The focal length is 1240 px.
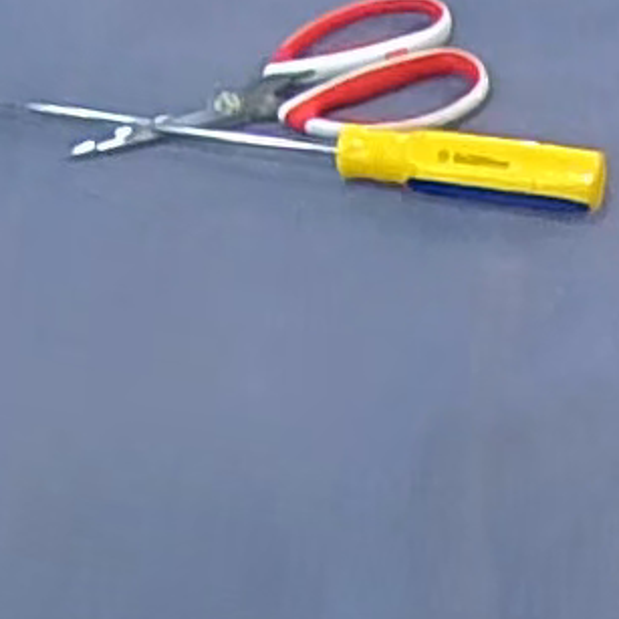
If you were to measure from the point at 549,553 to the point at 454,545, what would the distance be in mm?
32

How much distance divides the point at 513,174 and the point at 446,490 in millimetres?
143

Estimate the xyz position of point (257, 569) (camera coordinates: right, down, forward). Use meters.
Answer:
(-0.018, 0.088, 0.434)

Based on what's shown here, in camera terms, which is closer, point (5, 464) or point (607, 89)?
point (5, 464)

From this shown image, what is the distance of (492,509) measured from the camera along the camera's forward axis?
0.429 m

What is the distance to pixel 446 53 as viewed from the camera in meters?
0.586

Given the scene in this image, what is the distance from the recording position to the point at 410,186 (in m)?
0.534

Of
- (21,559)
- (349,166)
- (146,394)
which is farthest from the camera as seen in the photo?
(349,166)

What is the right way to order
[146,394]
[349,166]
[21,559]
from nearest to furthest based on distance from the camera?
[21,559] → [146,394] → [349,166]

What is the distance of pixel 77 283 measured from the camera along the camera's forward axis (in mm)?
536

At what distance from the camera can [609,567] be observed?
40.3 cm

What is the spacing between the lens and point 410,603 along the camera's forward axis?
0.412 m

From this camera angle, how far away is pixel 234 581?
1.416 ft

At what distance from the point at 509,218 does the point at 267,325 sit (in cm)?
11.0

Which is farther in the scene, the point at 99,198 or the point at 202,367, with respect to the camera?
the point at 99,198

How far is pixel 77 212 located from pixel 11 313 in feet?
0.196

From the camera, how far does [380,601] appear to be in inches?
16.37

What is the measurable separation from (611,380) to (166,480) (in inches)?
6.58

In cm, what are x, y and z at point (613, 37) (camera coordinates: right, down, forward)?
(15.2, -13.5, 60.6)

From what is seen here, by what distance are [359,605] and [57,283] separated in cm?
20.3

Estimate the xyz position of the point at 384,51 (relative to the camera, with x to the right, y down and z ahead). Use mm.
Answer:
(36, -125, 595)

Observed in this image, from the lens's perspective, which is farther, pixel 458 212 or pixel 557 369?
pixel 458 212

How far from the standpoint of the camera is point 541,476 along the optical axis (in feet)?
1.425
